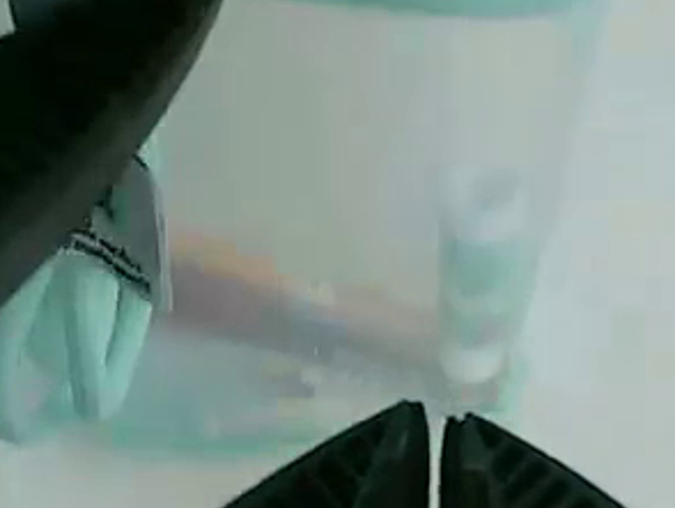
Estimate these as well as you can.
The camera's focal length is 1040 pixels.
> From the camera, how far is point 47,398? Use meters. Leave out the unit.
0.333
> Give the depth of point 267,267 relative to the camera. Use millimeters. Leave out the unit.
347
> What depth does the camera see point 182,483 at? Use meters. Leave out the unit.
0.331
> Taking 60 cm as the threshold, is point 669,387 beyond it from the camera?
Nope
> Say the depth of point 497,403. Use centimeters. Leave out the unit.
33.3
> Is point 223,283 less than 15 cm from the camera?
Nope
